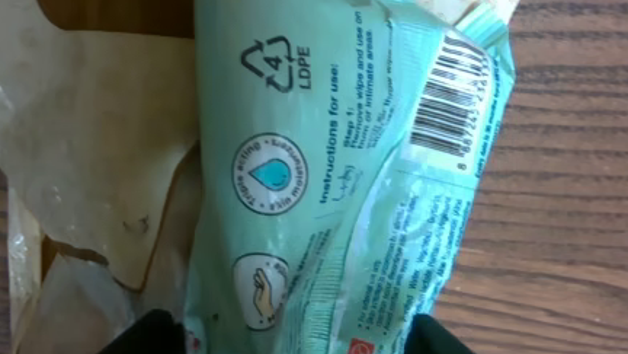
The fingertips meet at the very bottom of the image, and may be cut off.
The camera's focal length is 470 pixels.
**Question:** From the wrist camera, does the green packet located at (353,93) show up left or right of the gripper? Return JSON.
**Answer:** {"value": "right"}

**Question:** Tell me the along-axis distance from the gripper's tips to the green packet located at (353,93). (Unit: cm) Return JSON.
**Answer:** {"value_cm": 1.2}

